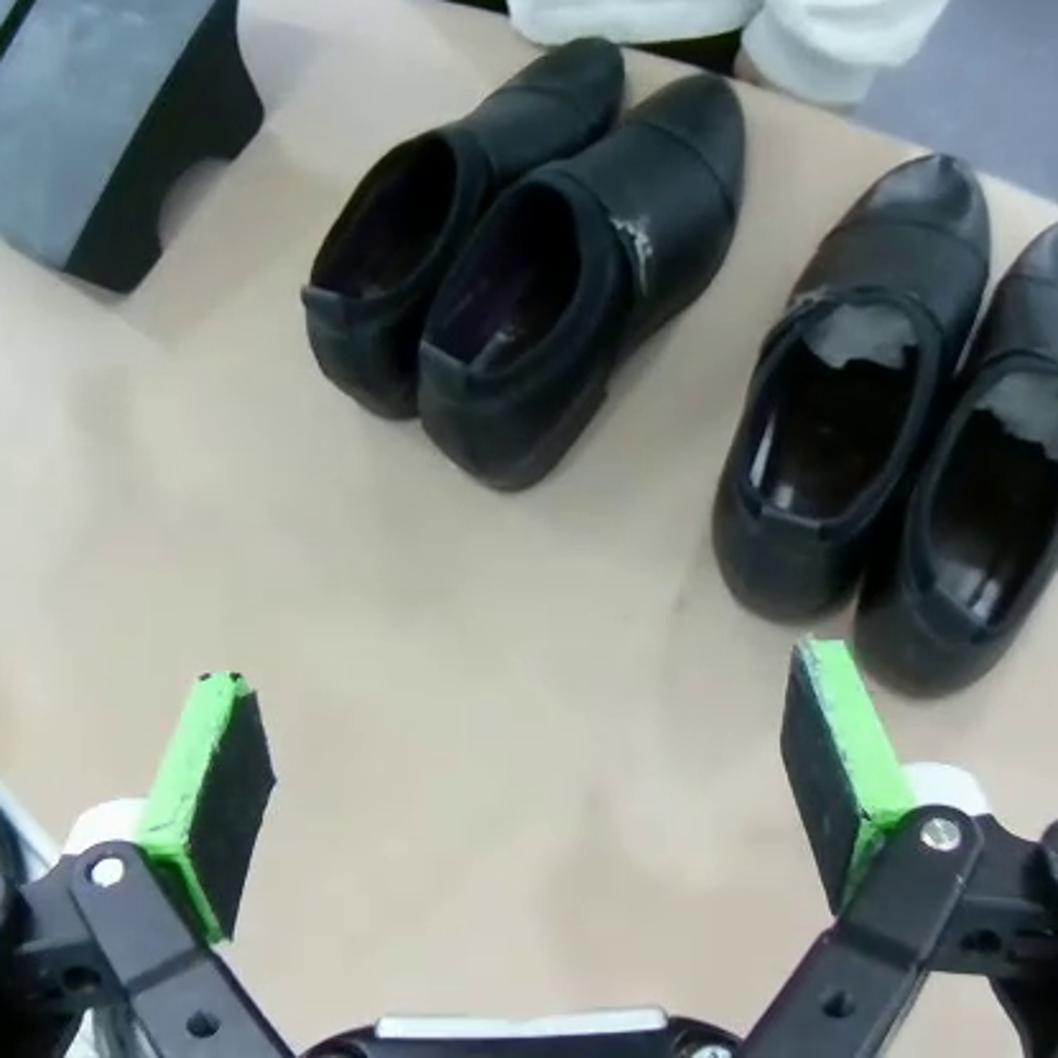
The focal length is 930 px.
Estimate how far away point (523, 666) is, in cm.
42.7
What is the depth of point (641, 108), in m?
0.49
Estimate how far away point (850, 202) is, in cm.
47.9
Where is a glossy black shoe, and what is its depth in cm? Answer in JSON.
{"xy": [1008, 483], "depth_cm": 37.8}
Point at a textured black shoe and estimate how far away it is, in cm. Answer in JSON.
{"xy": [613, 235], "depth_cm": 40.5}
